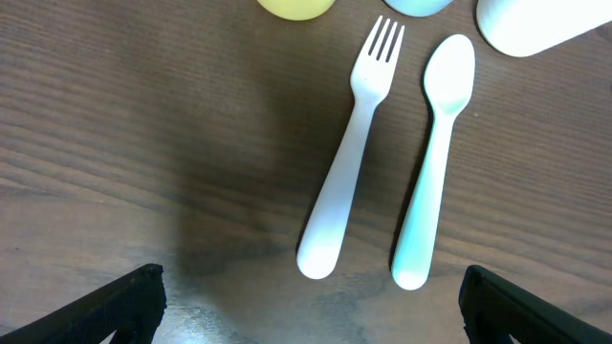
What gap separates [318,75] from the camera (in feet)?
0.626

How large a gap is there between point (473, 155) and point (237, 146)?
14.9cm

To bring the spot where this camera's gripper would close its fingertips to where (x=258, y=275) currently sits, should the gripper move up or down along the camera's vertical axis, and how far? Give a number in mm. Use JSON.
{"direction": "down", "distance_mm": 22}

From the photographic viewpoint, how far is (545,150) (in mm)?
209

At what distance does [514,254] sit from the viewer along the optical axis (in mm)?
194

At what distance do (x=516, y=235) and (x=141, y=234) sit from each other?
0.224m

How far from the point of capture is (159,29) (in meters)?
0.180

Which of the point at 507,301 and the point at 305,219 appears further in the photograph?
the point at 305,219

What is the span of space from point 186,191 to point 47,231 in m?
0.070

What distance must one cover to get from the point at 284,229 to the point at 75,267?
0.108 metres

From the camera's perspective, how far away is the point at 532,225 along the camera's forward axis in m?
0.199

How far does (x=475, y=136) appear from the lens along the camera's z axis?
0.202 meters

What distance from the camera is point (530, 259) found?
0.642ft

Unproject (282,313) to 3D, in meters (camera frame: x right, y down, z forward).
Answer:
(-0.014, 0.077, 0.168)

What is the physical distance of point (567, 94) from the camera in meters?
0.219

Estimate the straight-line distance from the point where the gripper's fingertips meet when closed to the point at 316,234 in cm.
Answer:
7.4

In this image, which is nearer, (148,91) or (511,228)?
(148,91)

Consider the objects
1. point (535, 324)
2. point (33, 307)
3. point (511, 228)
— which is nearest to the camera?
point (535, 324)

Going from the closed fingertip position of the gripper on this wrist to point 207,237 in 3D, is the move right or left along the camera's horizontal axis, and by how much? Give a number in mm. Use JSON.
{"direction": "left", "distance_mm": 53}

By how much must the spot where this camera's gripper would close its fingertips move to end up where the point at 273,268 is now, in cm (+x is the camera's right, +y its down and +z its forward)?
(-1.8, 1.9, 7.5)

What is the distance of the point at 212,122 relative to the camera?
6.96 inches

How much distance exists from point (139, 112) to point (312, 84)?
0.100 m

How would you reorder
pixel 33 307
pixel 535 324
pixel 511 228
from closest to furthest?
pixel 535 324
pixel 33 307
pixel 511 228

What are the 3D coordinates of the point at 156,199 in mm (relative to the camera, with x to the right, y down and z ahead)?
(-82, 14, 166)

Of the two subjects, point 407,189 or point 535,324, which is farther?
point 407,189

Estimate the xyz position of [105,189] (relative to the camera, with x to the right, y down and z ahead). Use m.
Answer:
(-0.107, 0.009, 0.163)

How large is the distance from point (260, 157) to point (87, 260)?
0.103 m
